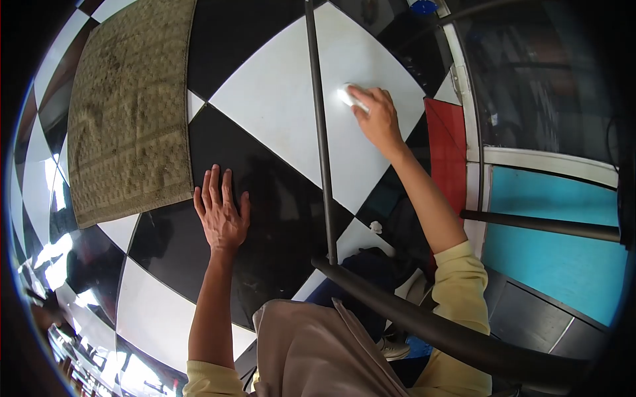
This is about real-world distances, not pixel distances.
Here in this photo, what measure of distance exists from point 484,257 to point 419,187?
52.1 cm

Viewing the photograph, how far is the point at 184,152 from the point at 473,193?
80.8 centimetres

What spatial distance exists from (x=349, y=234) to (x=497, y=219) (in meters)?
0.544

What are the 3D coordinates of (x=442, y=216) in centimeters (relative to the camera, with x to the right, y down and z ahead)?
(20.1, 3.1, 29.6)

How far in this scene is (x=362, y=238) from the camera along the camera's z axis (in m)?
0.468

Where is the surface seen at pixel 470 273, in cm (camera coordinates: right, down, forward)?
(22.0, 11.2, 22.6)

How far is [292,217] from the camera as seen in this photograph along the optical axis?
32.81 inches

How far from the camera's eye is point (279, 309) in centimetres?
32.5

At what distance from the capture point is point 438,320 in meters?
0.155

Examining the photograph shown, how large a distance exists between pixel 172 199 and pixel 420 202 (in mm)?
466

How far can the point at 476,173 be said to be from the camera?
0.521 m

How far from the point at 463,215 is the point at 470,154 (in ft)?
0.709

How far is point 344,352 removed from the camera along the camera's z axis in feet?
0.712

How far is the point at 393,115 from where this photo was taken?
326 millimetres

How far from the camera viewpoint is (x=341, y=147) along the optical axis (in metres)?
0.426

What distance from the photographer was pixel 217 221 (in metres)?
0.337

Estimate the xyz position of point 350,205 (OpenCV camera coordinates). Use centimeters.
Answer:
(6.5, 1.7, 45.5)
